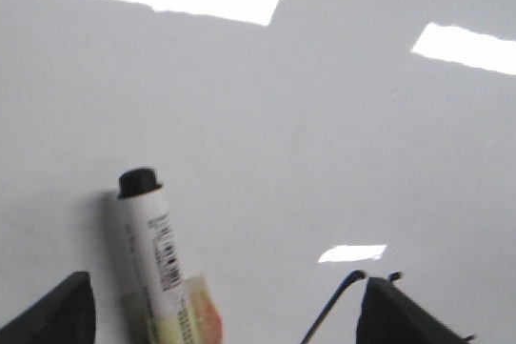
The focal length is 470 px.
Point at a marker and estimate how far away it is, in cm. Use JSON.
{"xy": [176, 341], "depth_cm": 16.7}
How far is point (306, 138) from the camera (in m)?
0.22
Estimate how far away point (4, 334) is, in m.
0.08
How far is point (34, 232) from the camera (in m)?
0.17
